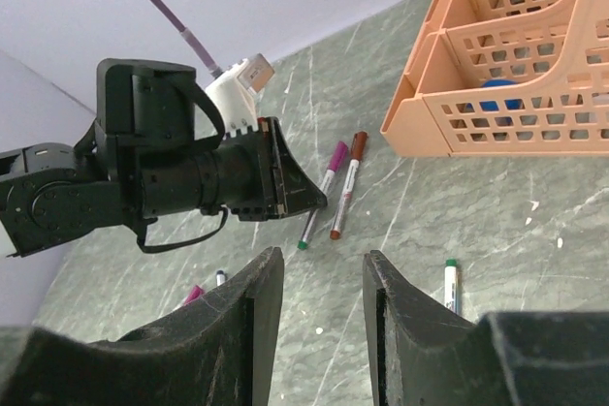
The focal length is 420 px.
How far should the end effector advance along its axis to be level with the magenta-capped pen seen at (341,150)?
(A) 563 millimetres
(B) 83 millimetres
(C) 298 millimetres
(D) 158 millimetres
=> C
